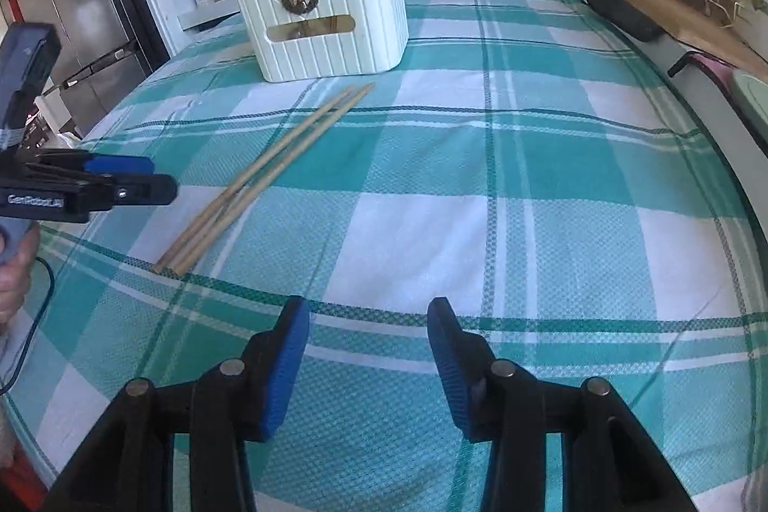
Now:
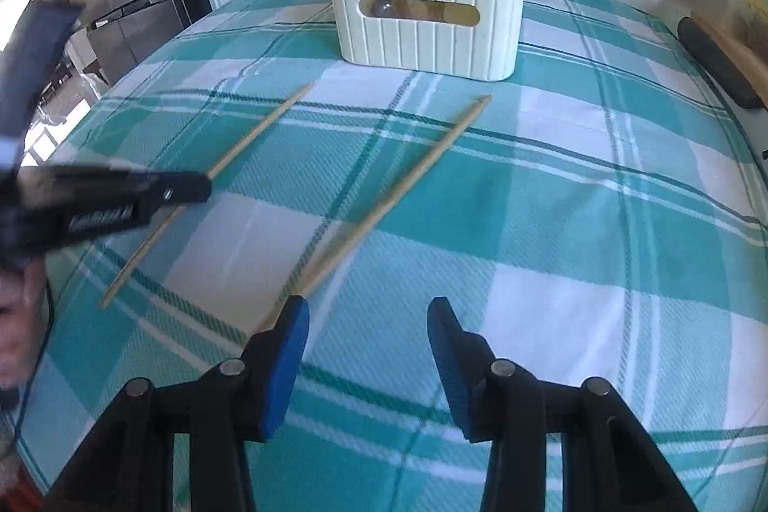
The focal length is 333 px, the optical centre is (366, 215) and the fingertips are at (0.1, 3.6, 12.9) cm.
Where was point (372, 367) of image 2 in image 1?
[261, 276]
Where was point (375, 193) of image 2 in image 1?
[274, 164]
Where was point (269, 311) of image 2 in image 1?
[197, 252]
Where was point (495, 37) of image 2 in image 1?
[372, 35]
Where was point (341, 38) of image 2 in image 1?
[260, 63]
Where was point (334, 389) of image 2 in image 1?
[234, 296]
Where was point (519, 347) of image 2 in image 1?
[377, 247]
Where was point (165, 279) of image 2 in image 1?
[128, 251]
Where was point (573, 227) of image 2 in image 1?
[436, 159]
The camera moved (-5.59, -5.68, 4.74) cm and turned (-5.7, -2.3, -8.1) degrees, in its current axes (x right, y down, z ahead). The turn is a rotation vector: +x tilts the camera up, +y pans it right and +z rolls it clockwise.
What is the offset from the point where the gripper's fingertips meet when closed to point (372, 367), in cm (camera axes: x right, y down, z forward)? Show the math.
Match in image 1: (261, 276)
Lens distortion: small
Without the rotation = (261, 276) rotated by (5.7, 2.3, 8.1) degrees = (272, 228)
Shift in y = 228 - 367 = -139 px
Pixels from centre = 228 - 215 = 13 px
Depth = (focal length * move down - pixels from centre * move ahead) / shift = (333 * (-5.68) - 13 * 4.74) / (-139) = (-1891.44 - 61.62) / (-139) = -1953.06 / (-139) = 14.1 cm
Right of the camera ~ 0.3 cm
Down from the camera ~ 6.9 cm
Offset = (right, down, depth) - fingertips = (0.3, 6.9, 14.1) - (0.1, 3.6, 12.9) = (0.2, 3.3, 1.2) cm
If I closed now, would that point be between the fingertips? no
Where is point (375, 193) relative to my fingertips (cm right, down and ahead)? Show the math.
Match in image 1: (274, 164)
Lens distortion: small
Without the rotation = (274, 164) rotated by (5.7, 2.3, 8.1) degrees = (297, 118)
Shift in x = 297 - 375 = -78 px
Pixels from centre = 297 - 366 = -69 px
Depth = (focal length * move right - pixels from centre * move ahead) / shift = (333 * (-5.59) - (-69) * 4.74) / (-78) = (-1861.47 - (-327.06)) / (-78) = -1534.41 / (-78) = 19.7 cm
Right of the camera = (x - centre x) * depth / focal length = (375 - 366) * 19.7 / 333 = 0.5 cm
Down from the camera = (y - centre y) * depth / focal length = (193 - 215) * 19.7 / 333 = -1.3 cm
Offset = (right, down, depth) - fingertips = (0.5, -1.3, 19.7) - (0.1, 3.6, 12.9) = (0.4, -4.9, 6.8) cm
If I closed now, would that point be between the fingertips? no
